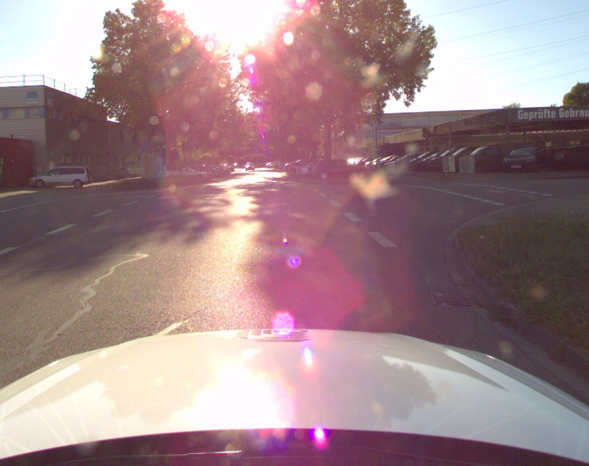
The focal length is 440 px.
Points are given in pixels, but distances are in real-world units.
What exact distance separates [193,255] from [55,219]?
26.2 feet

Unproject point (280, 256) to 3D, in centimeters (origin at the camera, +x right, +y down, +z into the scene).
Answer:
(-25, 36, 736)

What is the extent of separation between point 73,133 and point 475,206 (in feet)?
132

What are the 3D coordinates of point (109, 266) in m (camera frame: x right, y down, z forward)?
(-2.87, 0.50, 6.74)

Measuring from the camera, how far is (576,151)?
26367mm

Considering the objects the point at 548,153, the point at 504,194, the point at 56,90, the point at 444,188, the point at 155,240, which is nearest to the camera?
the point at 155,240

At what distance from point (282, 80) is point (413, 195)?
781 inches

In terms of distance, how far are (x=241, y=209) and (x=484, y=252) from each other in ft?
26.9

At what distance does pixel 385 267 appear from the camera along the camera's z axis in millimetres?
6672

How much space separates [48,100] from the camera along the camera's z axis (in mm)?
36105

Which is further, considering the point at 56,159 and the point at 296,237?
the point at 56,159

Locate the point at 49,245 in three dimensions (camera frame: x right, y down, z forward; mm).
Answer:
(-5094, 259, 8897)

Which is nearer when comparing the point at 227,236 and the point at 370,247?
the point at 370,247

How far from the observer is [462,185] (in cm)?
2070

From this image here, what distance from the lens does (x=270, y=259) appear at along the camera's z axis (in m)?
7.02

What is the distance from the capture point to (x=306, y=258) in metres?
7.19

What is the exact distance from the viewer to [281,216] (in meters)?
11.9

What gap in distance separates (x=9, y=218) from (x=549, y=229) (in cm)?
1461

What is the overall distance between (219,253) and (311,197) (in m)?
9.62

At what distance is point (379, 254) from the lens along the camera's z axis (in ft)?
24.4

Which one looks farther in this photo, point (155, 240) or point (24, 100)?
point (24, 100)

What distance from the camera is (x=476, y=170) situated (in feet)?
92.2

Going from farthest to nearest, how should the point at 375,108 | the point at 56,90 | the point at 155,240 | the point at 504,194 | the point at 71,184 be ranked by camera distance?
1. the point at 375,108
2. the point at 56,90
3. the point at 71,184
4. the point at 504,194
5. the point at 155,240
